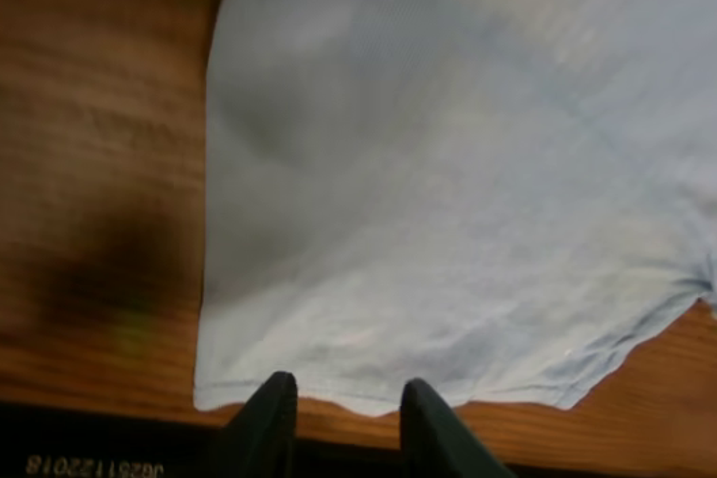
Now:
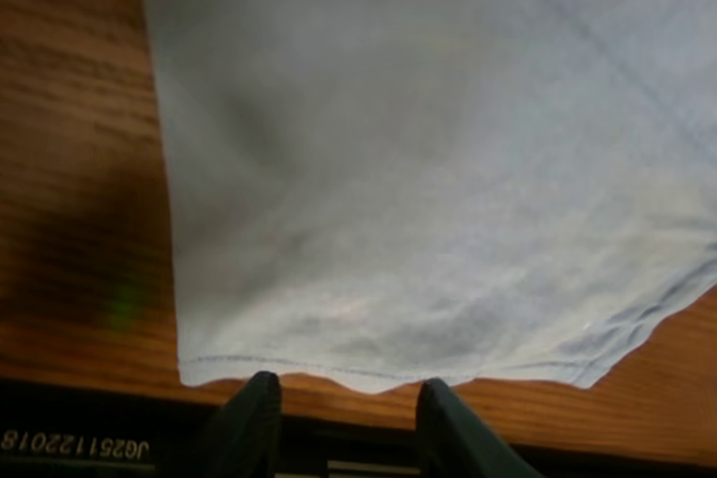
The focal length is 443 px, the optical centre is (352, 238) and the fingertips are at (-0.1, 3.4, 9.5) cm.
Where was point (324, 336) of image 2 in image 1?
[333, 363]
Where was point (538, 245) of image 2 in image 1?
[527, 280]
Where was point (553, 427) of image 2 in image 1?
[536, 445]
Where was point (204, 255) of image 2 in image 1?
[229, 290]
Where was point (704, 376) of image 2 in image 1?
[671, 397]
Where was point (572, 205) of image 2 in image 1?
[556, 247]
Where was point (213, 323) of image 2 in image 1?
[231, 351]
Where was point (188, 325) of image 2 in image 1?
[206, 352]
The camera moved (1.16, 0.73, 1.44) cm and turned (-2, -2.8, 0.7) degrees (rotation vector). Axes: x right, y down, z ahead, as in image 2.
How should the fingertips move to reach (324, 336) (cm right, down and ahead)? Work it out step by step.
Same point in image 1: (333, 363)
Lens distortion: small
Without the rotation = (333, 363) rotated by (2, 2.8, -0.7) degrees = (356, 346)
Parallax in x = 356 − 324 = 32 px
Pixels from centre = 356 − 352 = 4 px
Depth = (focal length × move right − pixels from centre × move ahead) ÷ parallax = (443 × 1.16 − 4 × 1.44) ÷ 32 = (513.88 − 5.76) ÷ 32 = 508.12 ÷ 32 = 15.9 cm
Right of the camera = (x − centre x) × depth ÷ focal length = (324 − 352) × 15.9 ÷ 443 = -1.0 cm
Down from the camera = (y − centre y) × depth ÷ focal length = (336 − 238) × 15.9 ÷ 443 = 3.5 cm
From the fingertips = (right, down, depth) − fingertips = (-1.0, 3.5, 15.9) − (-0.1, 3.4, 9.5) = (-0.9, 0.1, 6.4) cm
Is that point where the fingertips would close? no
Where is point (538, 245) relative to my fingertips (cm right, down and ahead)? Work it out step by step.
Same point in image 1: (527, 280)
Lens distortion: small
Without the rotation = (527, 280) rotated by (2, 2.8, -0.7) degrees = (552, 263)
Parallax in y = 263 − 245 = 18 px
Pixels from centre = 263 − 238 = 25 px
Depth = (focal length × move down − pixels from centre × move ahead) ÷ parallax = (443 × 0.73 − 25 × 1.44) ÷ 18 = (323.39 − 36) ÷ 18 = 287.39 ÷ 18 = 16.0 cm
Right of the camera = (x − centre x) × depth ÷ focal length = (538 − 352) × 16.0 ÷ 443 = 6.7 cm
Down from the camera = (y − centre y) × depth ÷ focal length = (245 − 238) × 16.0 ÷ 443 = 0.3 cm
From the fingertips = (right, down, depth) − fingertips = (6.7, 0.3, 16.0) − (-0.1, 3.4, 9.5) = (6.8, -3.1, 6.5) cm
Is that point where the fingertips would close? no
